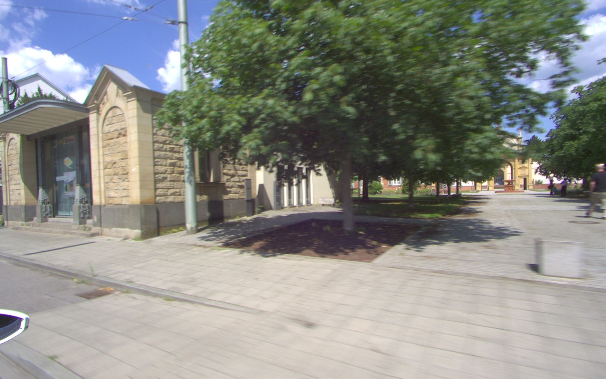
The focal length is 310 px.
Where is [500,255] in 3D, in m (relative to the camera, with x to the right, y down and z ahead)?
(3.77, 1.11, 5.93)

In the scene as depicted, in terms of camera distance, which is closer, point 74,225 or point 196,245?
point 196,245

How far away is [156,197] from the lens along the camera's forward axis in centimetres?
998

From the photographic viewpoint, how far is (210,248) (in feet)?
26.1

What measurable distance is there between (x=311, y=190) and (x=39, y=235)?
13.6 metres

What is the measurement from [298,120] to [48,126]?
41.1 feet

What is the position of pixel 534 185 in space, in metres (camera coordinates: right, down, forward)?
(48.56, -1.89, 65.11)

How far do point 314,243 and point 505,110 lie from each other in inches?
191

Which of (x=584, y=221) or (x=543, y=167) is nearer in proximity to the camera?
(x=584, y=221)

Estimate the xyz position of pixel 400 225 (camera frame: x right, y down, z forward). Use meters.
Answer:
(3.38, 1.00, 10.74)

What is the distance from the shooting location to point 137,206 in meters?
9.49

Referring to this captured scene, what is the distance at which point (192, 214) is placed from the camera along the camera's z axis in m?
10.0

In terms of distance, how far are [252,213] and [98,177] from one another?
5873mm

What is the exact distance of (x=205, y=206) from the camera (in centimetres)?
1165

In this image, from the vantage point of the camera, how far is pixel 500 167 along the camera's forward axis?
645cm

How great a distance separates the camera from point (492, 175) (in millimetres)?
6408

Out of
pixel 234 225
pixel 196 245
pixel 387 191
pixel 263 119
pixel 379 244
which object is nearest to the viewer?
pixel 263 119

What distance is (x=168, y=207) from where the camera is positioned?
406 inches

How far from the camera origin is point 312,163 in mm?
7487

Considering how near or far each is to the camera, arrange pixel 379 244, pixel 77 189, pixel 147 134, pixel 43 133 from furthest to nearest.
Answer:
pixel 43 133 → pixel 77 189 → pixel 147 134 → pixel 379 244

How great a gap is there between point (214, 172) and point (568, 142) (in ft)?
97.8

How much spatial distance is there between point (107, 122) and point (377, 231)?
960 centimetres

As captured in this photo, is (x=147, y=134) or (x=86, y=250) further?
(x=147, y=134)
